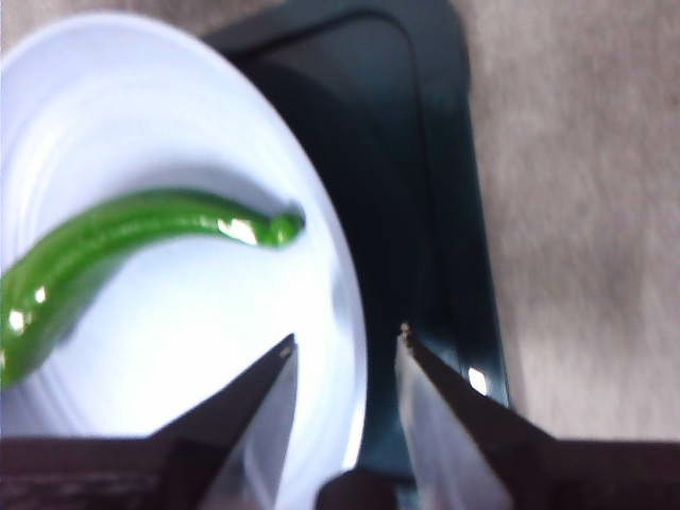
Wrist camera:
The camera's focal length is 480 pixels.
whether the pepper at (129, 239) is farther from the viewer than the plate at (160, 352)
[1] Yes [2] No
[2]
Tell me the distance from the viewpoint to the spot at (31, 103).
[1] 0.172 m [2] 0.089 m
[1]
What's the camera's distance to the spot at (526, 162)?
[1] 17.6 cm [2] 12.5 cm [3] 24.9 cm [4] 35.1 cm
[2]
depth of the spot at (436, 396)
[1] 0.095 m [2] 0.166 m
[1]
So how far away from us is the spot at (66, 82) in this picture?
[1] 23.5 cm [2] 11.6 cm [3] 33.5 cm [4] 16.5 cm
[4]
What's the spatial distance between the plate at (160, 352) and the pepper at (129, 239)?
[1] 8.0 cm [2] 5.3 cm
[2]
